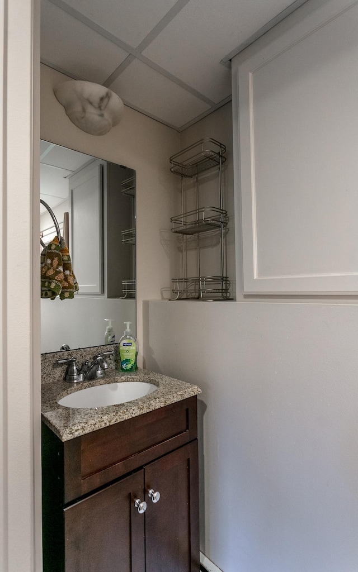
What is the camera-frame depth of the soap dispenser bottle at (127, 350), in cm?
142.4
